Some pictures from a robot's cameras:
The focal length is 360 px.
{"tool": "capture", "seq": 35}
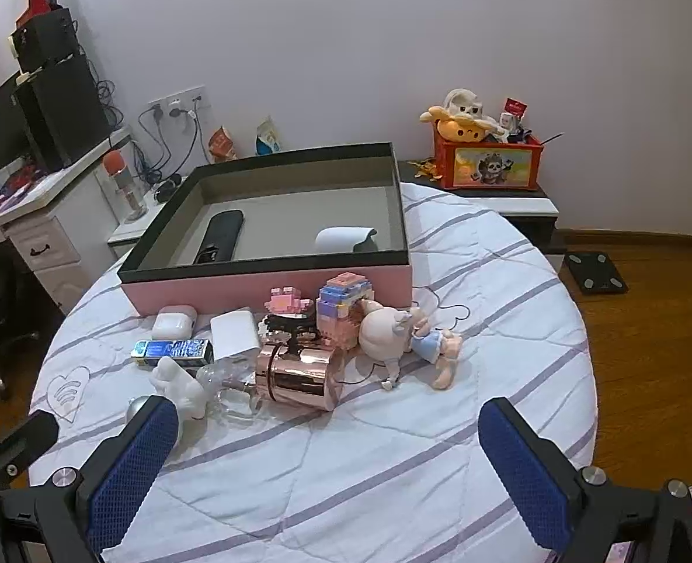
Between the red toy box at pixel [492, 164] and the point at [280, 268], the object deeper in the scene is the red toy box at pixel [492, 164].
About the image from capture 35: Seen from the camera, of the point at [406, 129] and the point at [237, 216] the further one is the point at [406, 129].
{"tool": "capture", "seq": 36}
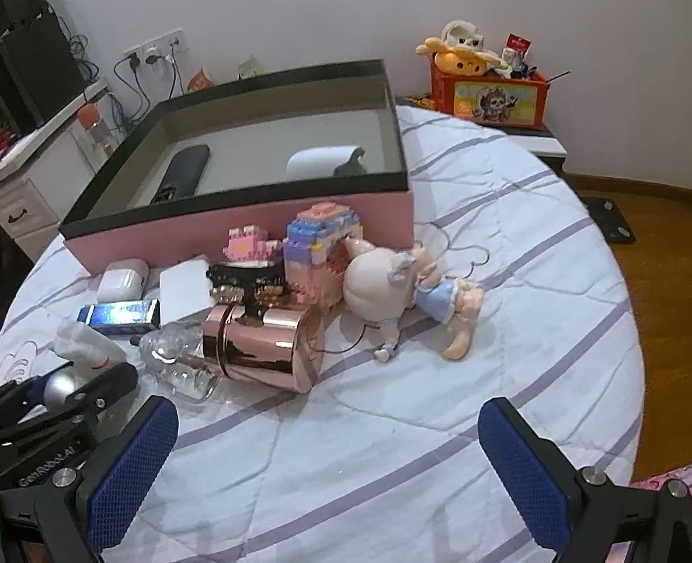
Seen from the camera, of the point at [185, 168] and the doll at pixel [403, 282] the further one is the point at [185, 168].
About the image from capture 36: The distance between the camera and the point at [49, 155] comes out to 0.76 m.
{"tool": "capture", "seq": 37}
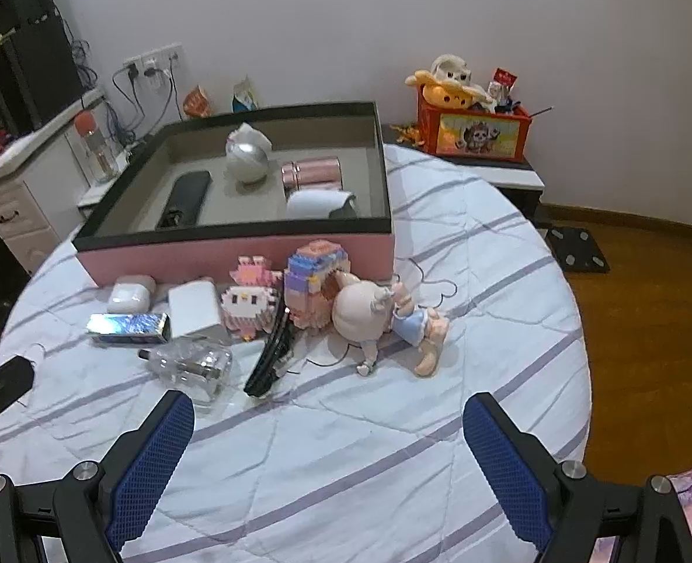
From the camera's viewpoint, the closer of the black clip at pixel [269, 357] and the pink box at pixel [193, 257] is the black clip.
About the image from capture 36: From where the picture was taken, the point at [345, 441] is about 0.16 m away.
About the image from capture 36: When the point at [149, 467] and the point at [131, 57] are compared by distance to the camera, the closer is the point at [149, 467].
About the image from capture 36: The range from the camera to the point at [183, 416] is 0.18 m.
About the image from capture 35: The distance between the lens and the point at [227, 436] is 0.23 m.
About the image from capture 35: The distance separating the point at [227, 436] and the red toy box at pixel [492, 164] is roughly 1.04 m.
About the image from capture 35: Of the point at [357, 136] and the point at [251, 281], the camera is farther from the point at [357, 136].
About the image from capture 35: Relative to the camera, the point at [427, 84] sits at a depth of 1.06 m.
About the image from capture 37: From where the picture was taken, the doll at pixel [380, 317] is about 0.22 m away.
